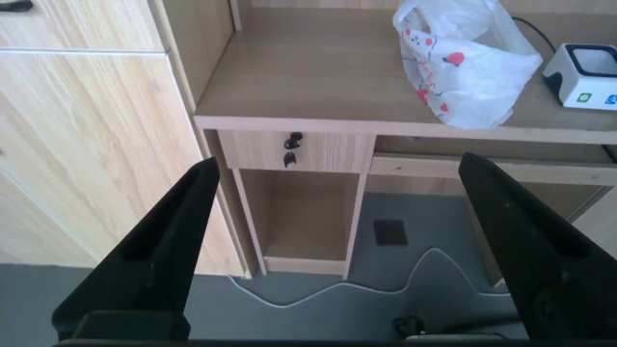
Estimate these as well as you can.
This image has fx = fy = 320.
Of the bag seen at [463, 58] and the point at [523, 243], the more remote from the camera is the bag seen at [463, 58].
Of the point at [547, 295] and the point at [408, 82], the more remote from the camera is the point at [408, 82].
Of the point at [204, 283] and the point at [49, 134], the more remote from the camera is the point at [204, 283].
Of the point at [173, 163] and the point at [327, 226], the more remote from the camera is the point at [327, 226].
